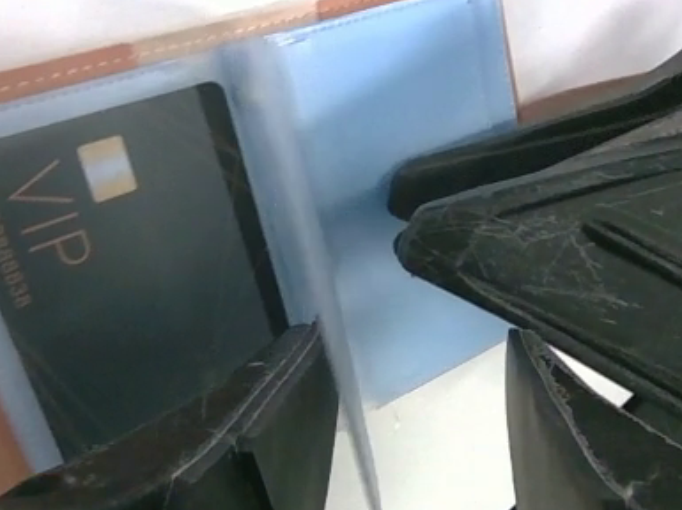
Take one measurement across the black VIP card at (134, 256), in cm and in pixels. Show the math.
True size ≈ 5.3 cm
Edge pixels: (0, 308), (254, 210)
Size in pixels = √((254 - 0)² + (308 - 210)²) = 272 px
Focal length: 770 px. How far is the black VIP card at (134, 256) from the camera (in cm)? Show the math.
Depth = focal length · true size / size in pixels = 770 · 5.3 / 272 = 15.0 cm
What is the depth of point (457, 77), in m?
0.20
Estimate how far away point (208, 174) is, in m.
0.16
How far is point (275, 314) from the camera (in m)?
0.18
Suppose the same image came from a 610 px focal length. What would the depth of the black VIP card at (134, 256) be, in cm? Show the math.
Depth = focal length · true size / size in pixels = 610 · 5.3 / 272 = 11.9 cm
